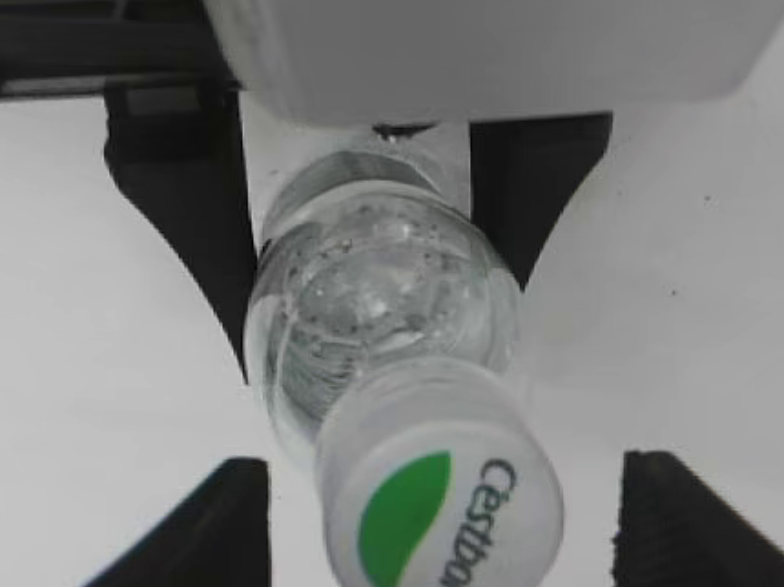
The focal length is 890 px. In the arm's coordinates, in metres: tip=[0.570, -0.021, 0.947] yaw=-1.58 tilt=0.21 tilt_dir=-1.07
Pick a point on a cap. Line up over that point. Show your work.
Cap: pixel (440, 522)
Going straight down, the gripper lands at: (451, 524)
Gap right in the image ≈ -0.003 m
Gap up in the image ≈ 0.006 m
Image right, in the arm's axes = (cos(yaw), sin(yaw)) = (cos(-1.58), sin(-1.58)) = (-0.009, -1.000)
Image up, in the arm's axes = (-sin(yaw), cos(yaw)) = (1.000, -0.009)
Move = gap right × image right + gap up × image up = -0.003 × (-0.009, -1.000) + 0.006 × (1.000, -0.009) = (0.006, 0.003) m
Goal = tip + move = (0.570, -0.021) + (0.006, 0.003) = (0.576, -0.018) m
Length of the move = √(0.006² + 0.003²) = 0.007 m
Already lined up (within 0.02 m)? 0.007 < 0.02, so yes
